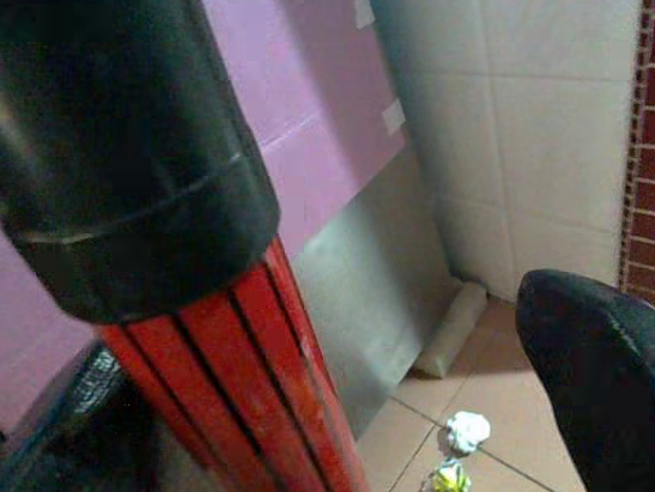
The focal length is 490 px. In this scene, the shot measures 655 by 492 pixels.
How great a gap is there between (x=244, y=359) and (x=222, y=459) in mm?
17

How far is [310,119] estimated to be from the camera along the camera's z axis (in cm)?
54.4

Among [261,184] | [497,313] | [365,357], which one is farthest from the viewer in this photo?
[497,313]

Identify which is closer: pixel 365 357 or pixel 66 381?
pixel 66 381

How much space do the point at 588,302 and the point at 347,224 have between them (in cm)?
56.7

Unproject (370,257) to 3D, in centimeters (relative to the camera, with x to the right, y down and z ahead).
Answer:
(6.3, 1.7, 69.7)

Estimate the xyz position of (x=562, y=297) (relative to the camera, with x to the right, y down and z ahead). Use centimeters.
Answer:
(4.0, 0.9, 8.0)

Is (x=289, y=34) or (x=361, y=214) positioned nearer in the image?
(x=289, y=34)

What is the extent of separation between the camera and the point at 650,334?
64mm

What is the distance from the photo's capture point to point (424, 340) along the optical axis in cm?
87.5

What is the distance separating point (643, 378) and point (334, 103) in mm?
537

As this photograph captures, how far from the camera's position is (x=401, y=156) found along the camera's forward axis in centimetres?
68.3

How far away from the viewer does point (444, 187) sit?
2.821ft

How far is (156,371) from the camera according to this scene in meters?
0.06

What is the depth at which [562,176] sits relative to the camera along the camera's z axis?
658 millimetres

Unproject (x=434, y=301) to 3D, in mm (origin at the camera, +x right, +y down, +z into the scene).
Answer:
(193, 99, 863)

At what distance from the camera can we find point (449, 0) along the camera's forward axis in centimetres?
60.0

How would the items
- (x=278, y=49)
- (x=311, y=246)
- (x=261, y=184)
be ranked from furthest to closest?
1. (x=311, y=246)
2. (x=278, y=49)
3. (x=261, y=184)

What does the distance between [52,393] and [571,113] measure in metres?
0.65

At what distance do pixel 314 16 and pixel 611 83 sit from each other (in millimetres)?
337

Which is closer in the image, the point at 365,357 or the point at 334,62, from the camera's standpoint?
the point at 334,62

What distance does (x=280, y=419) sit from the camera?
0.07 meters
